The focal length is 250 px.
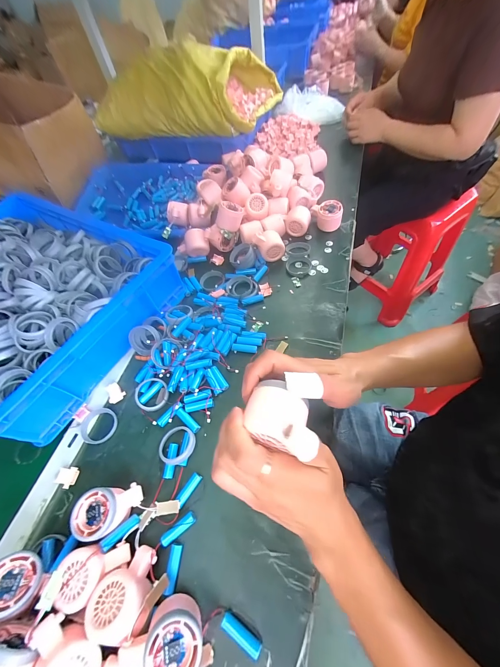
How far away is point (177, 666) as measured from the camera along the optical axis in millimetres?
258

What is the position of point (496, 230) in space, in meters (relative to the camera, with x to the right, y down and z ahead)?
(1.390, -0.579, 1.427)

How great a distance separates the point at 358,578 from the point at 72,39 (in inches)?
73.14

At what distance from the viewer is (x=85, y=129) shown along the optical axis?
75.8cm

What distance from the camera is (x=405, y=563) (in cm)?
34.5

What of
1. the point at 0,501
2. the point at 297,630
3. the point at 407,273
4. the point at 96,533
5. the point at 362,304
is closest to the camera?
the point at 297,630

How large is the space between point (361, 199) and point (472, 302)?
840mm

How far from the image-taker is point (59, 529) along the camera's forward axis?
37.1cm

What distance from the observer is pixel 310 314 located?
0.522 m

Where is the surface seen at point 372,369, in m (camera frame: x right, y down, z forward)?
(0.147, 0.043, 0.305)

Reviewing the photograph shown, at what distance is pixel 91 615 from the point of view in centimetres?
27.7

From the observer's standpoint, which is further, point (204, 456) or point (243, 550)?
point (204, 456)

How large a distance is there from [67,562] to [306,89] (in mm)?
1498

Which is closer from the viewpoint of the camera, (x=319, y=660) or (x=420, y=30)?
(x=420, y=30)

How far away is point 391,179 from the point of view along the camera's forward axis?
85.0 cm

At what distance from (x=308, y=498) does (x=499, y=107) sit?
0.961 metres

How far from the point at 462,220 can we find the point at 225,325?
1.066m

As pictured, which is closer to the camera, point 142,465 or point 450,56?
point 142,465

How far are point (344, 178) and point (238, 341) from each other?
720 millimetres

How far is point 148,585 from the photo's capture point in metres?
0.308

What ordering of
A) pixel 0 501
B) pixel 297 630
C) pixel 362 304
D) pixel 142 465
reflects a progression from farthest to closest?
pixel 362 304 → pixel 0 501 → pixel 142 465 → pixel 297 630

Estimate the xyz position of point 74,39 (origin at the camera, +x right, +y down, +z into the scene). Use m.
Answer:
(-0.729, -1.219, 1.050)

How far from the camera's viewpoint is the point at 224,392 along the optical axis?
45.9 centimetres
